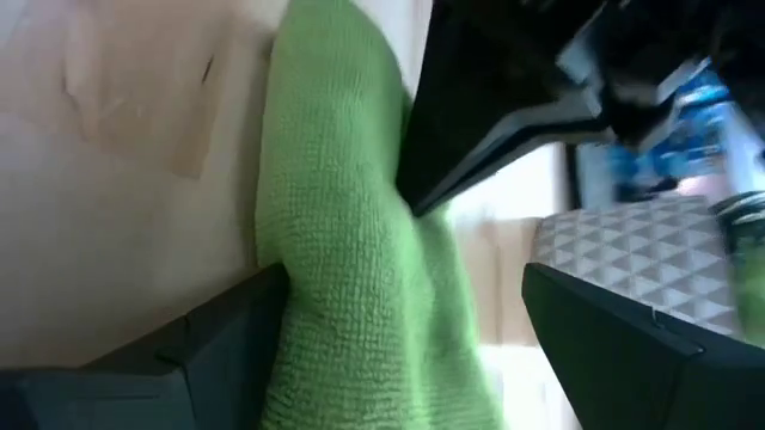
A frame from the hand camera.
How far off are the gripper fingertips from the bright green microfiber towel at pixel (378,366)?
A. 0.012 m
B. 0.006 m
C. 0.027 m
C.
